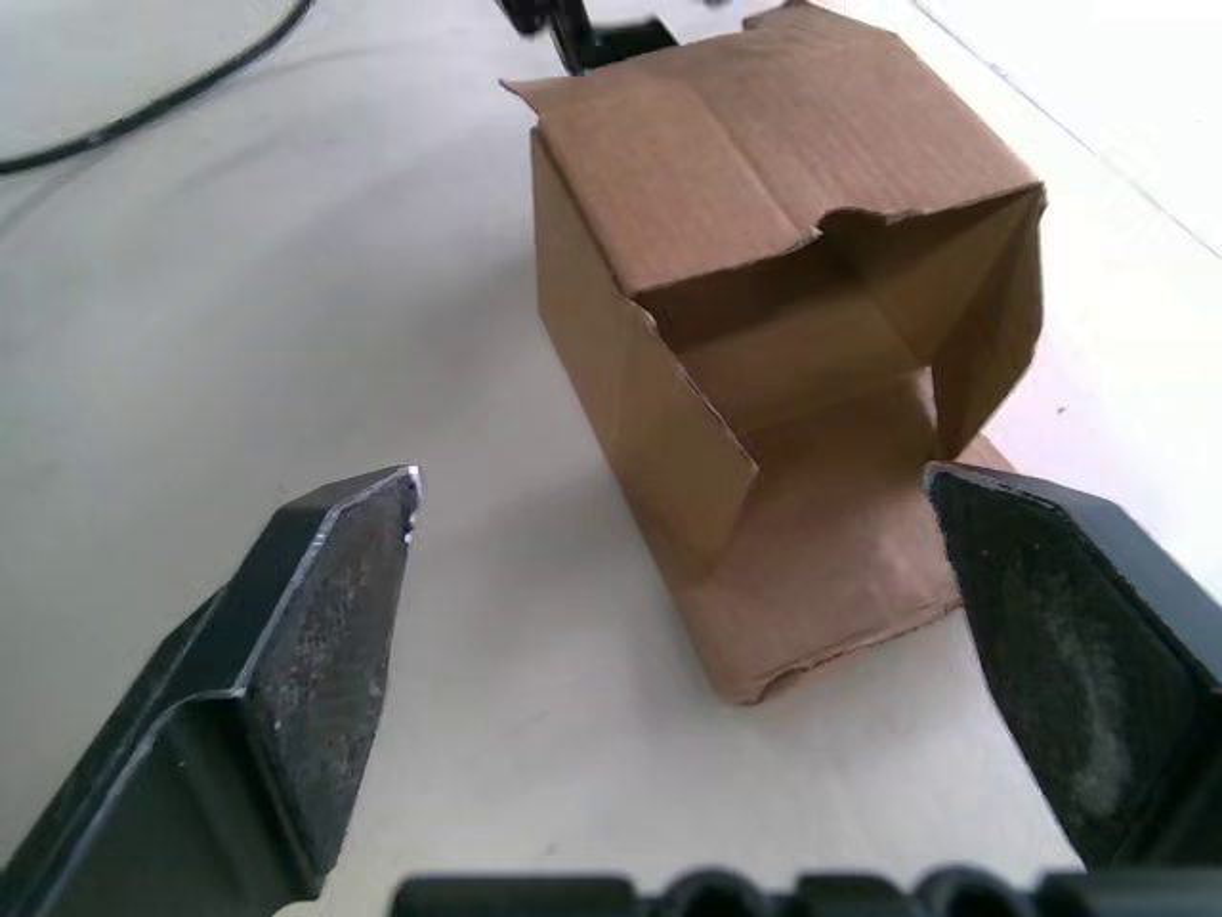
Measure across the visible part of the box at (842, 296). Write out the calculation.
Real size ≈ 11.4 cm
Edges: (588, 414), (1043, 205)
Size in the image = √((1043 - 588)² + (414 - 205)²) = 501 px
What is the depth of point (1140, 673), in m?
0.062
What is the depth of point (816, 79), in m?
0.184
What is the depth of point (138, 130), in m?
0.266
